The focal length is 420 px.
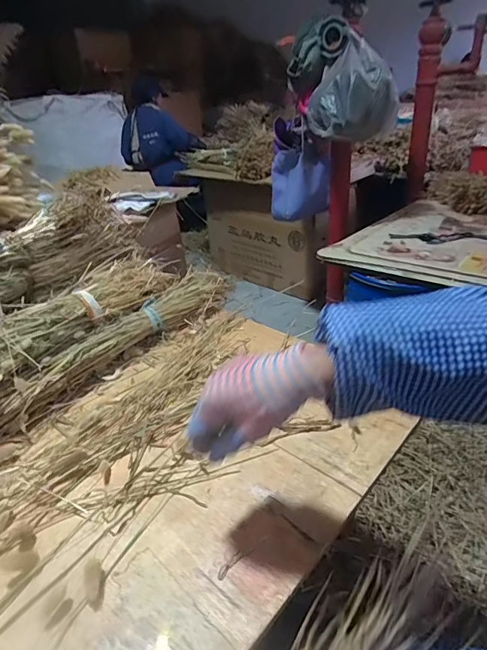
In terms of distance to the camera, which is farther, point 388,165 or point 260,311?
point 388,165

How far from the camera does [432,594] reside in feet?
2.829

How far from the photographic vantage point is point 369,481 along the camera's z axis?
50.1 cm

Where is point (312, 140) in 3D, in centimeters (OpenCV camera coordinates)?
(26.2, -70.4, 160.0)

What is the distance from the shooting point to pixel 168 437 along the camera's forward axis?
0.585 m

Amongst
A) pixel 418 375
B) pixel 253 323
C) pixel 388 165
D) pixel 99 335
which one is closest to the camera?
pixel 418 375

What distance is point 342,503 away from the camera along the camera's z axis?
1.569 ft

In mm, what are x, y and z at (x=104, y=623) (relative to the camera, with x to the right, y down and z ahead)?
(-128, 275, 387)

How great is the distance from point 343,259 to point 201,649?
41.30 inches

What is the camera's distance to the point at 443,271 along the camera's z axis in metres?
1.124

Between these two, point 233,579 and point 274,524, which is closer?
point 233,579

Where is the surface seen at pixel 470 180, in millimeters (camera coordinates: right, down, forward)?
(859, -546, 1583)

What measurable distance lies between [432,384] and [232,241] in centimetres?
225.7

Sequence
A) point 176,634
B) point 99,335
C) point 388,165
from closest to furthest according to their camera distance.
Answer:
1. point 176,634
2. point 99,335
3. point 388,165

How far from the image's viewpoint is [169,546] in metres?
0.450

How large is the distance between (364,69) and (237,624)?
147.0 cm

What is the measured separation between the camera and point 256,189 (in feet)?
6.638

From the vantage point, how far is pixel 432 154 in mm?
2244

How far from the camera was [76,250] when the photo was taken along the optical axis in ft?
2.969

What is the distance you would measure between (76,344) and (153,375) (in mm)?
137

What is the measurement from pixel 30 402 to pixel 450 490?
1.020 meters

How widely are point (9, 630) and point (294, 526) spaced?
0.947 ft

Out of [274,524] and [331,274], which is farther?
[331,274]
